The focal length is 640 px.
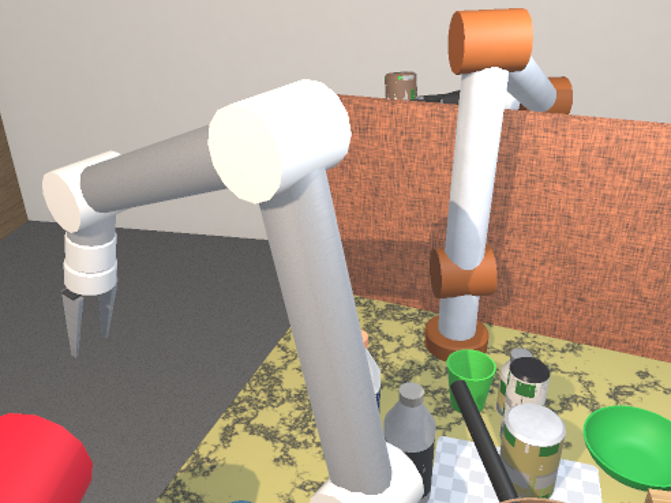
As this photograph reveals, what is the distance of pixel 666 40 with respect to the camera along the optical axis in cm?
252.3

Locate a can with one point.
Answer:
[532,449]

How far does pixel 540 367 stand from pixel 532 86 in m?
0.46

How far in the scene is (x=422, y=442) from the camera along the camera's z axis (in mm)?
793

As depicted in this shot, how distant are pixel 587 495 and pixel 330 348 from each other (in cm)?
48.8

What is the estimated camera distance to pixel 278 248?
574mm

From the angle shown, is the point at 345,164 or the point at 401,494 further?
the point at 345,164

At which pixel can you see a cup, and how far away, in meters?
(471,368), 1.021 meters

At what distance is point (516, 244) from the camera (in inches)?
43.52

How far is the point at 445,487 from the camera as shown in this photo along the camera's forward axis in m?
0.88

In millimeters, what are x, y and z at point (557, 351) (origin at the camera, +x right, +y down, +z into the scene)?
(383, 172, 1132)

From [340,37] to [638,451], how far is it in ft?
7.28

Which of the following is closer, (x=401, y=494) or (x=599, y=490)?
(x=401, y=494)

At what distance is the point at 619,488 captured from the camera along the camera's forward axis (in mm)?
880

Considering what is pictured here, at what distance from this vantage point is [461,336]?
3.598 ft

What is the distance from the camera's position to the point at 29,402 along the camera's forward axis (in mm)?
2276

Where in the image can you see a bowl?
(641, 449)

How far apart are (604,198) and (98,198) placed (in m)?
0.75

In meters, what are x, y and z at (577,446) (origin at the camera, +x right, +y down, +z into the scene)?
(0.346, 0.279, 0.944)
